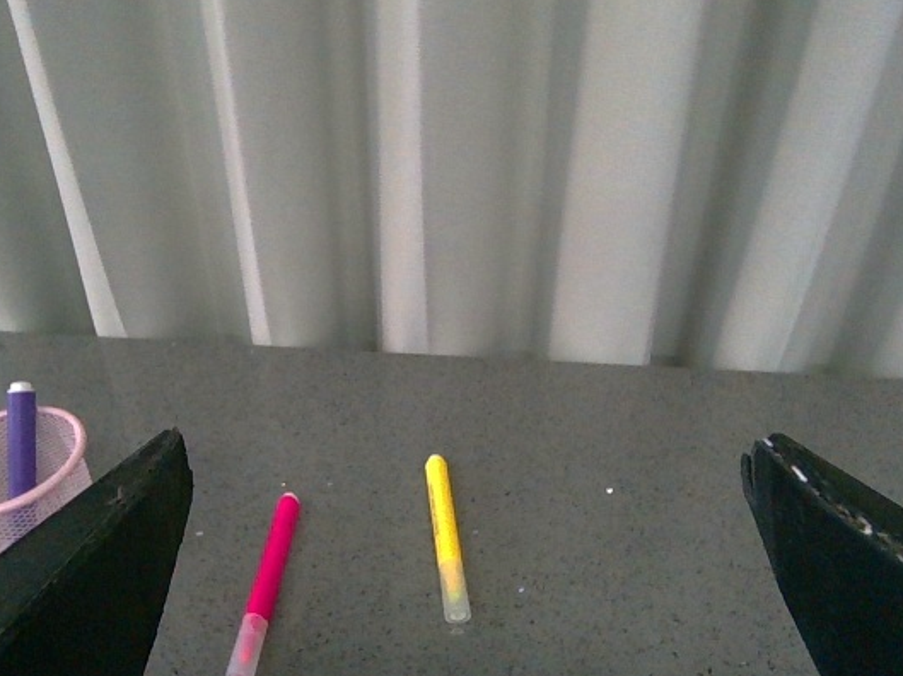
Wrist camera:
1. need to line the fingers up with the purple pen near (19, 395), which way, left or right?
left
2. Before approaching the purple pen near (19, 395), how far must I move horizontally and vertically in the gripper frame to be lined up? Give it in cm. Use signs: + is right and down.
-23.6, 18.0
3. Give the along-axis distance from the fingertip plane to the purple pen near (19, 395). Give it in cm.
24.3
